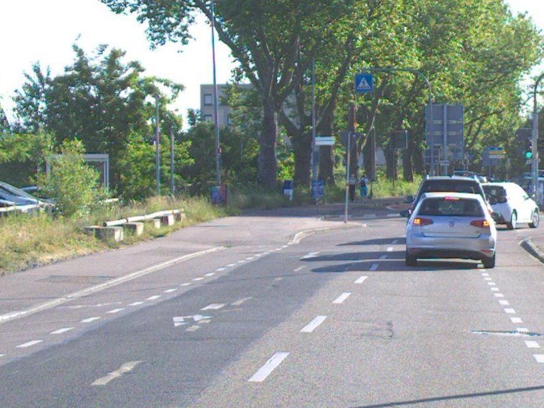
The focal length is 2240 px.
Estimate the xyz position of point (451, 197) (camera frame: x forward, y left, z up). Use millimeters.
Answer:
(42815, -3434, 117)

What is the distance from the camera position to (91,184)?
6515 cm

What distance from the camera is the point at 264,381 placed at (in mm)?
16058

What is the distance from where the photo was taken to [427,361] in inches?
715

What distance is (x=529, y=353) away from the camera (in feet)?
63.3

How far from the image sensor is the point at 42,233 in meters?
47.4

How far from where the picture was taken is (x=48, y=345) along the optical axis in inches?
802

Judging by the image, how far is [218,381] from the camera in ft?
52.7

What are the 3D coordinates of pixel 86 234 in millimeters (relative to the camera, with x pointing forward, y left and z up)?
(49156, 4045, -669)

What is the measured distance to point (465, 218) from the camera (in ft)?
140

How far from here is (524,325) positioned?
22.6 m

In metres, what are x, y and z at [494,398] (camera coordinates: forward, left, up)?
(15.29, -1.53, -1.32)
